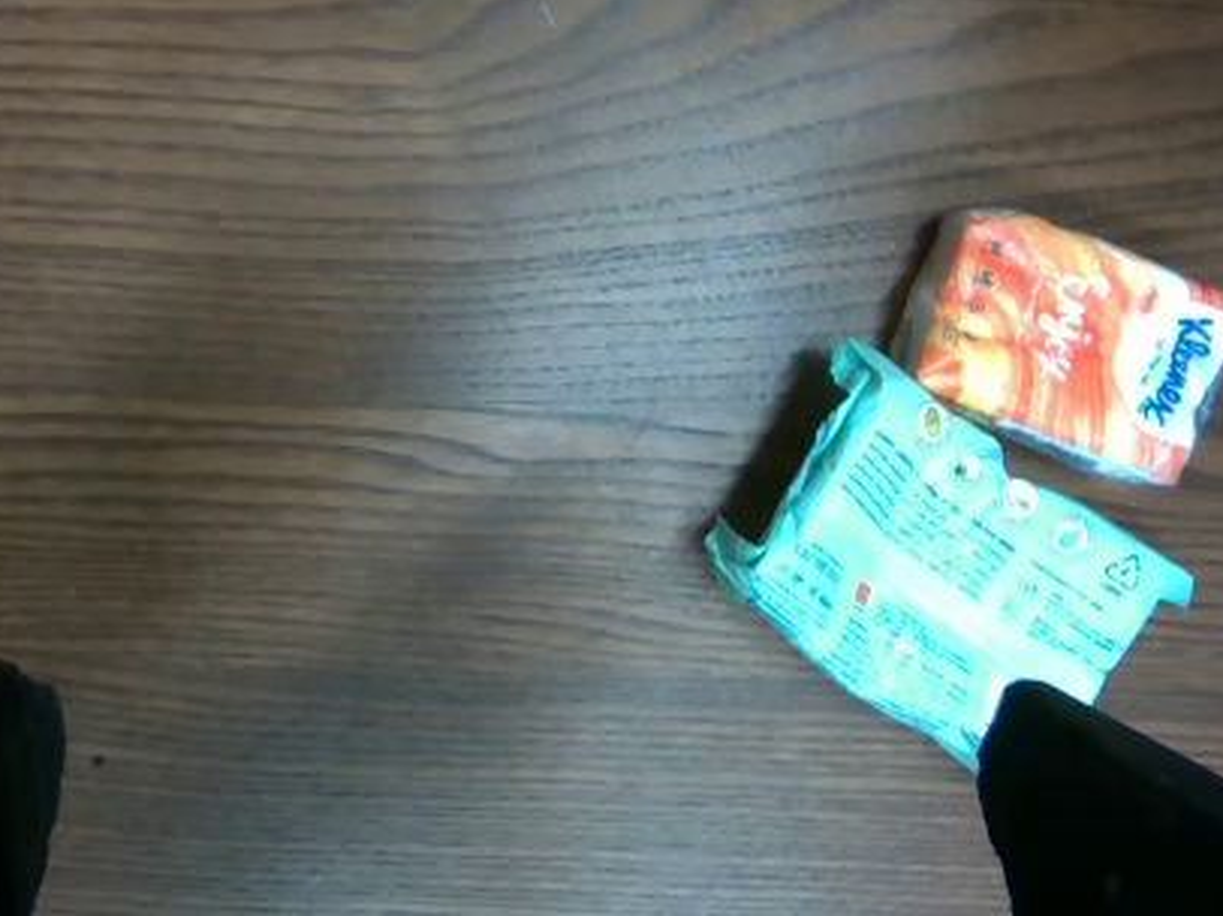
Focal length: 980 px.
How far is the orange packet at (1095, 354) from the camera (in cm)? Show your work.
Physical span ≈ 8.0 cm
Edge pixels: (920, 280), (1208, 403)
Span in the image = √((1208 - 920)² + (403 - 280)²) = 313 px
Depth = focal length × physical span / span in the image = 980 × 8.0 / 313 = 25.0 cm
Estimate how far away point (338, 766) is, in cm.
26.7
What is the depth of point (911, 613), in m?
0.24
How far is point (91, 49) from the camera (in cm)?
26.4
